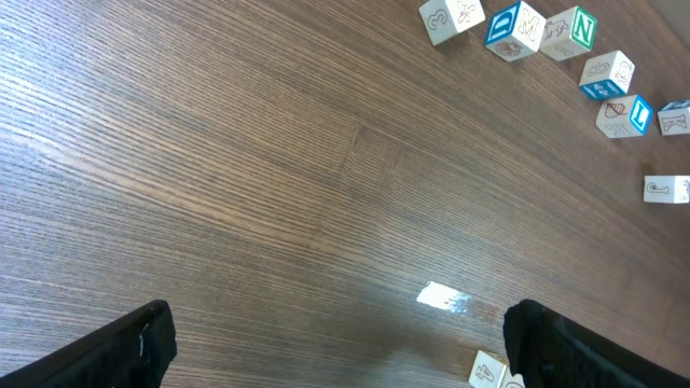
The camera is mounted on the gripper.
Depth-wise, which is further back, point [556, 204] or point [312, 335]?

point [556, 204]

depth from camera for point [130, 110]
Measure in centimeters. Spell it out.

nineteen centimetres

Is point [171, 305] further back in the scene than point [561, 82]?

no

